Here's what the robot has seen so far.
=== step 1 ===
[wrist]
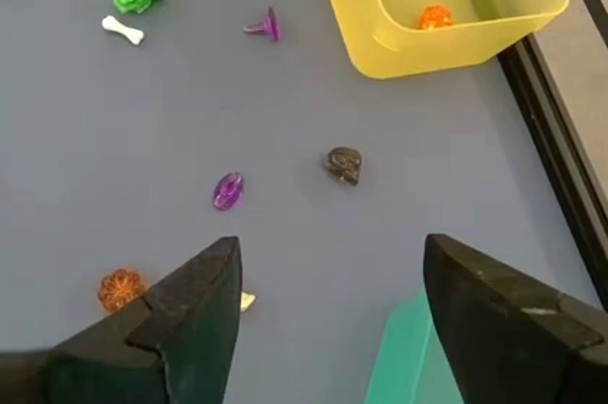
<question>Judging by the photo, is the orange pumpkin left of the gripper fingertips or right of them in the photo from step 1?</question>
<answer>left</answer>
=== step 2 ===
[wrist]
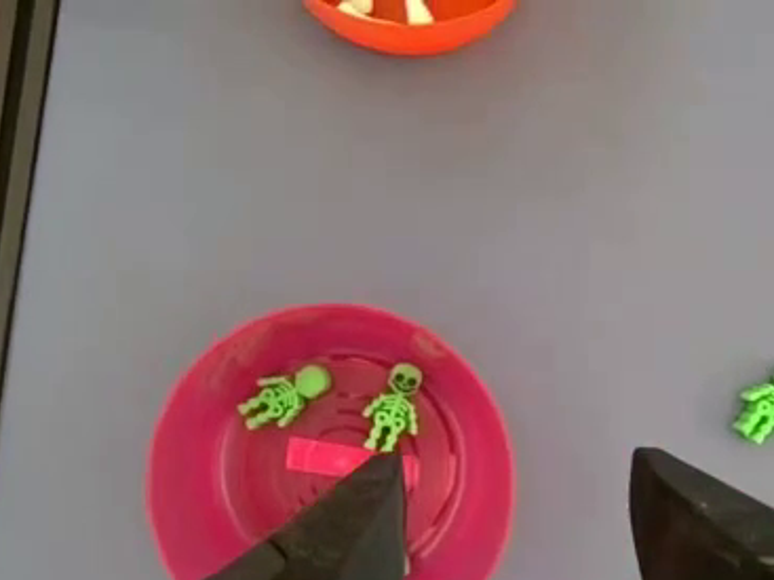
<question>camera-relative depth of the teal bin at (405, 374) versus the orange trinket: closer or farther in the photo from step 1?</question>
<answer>closer</answer>
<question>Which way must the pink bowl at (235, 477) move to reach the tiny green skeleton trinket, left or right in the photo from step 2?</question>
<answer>right</answer>
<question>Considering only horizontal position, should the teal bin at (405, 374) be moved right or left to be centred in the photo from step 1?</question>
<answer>left</answer>
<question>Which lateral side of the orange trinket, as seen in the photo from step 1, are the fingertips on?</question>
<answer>left</answer>
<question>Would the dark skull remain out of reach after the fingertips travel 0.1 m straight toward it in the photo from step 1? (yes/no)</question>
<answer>yes</answer>
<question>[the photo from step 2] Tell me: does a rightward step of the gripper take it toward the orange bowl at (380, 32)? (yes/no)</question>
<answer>no</answer>
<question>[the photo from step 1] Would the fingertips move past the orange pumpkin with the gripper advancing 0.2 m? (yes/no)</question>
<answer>yes</answer>
